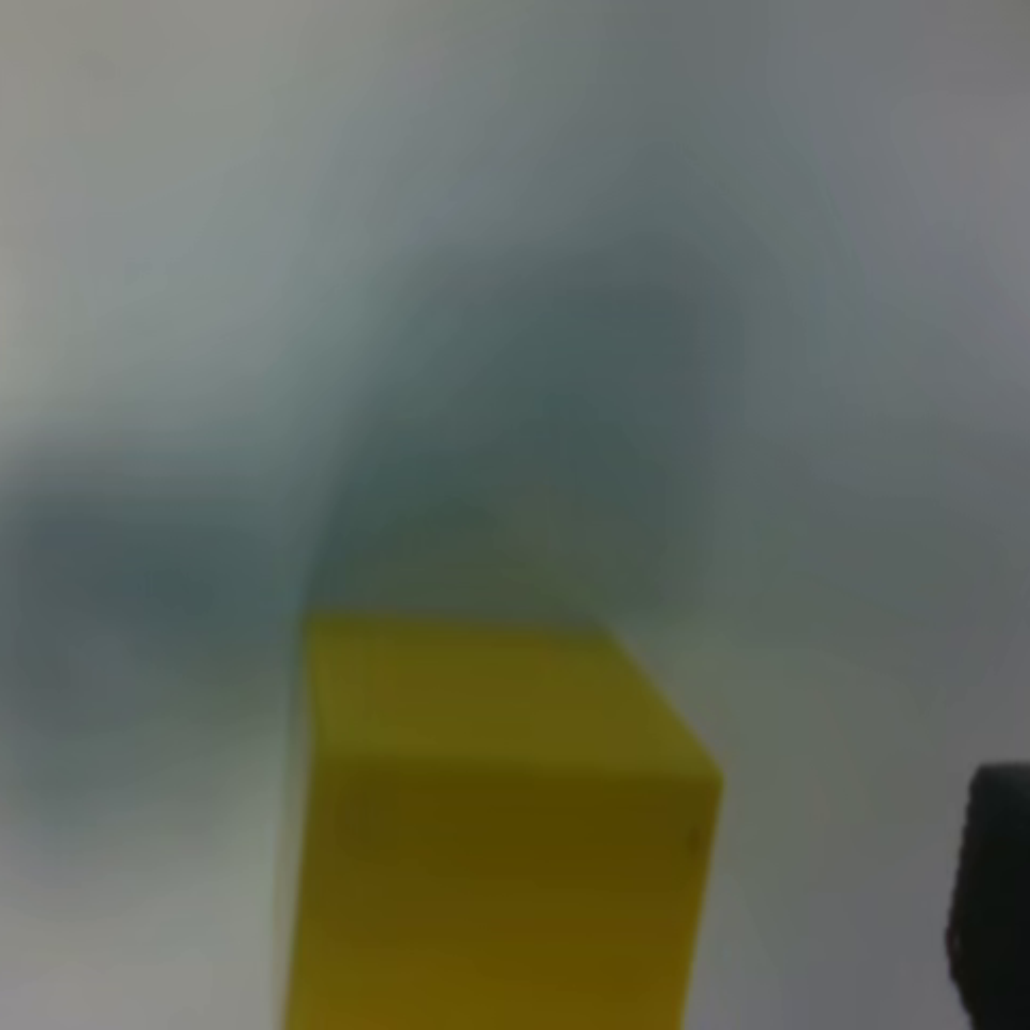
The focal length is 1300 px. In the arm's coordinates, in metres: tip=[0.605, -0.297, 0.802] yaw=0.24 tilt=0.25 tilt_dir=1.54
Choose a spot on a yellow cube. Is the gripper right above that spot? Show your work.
Yellow cube: at (496, 827)
Spot straight below the gripper: (428, 842)
Gap right in the picture: about 0.006 m
Gap up in the picture: about 0.003 m
Picture right, in the arm's axes = (cos(yaw), sin(yaw)) = (cos(0.24), sin(0.24)) = (0.971, 0.238)
Picture up, in the arm's axes = (-sin(yaw), cos(yaw)) = (-0.238, 0.971)
Move = gap right * picture right + gap up * picture up = 0.006 * (0.971, 0.238) + 0.003 * (-0.238, 0.971) = (0.005, 0.004) m
Goal = tip + move = (0.605, -0.297) + (0.005, 0.004) = (0.610, -0.293) m
Distance to move = sqrt(0.005^2 + 0.004^2) = 0.006 m
Lined up (within 0.02 m)? 0.006 < 0.02, so yes
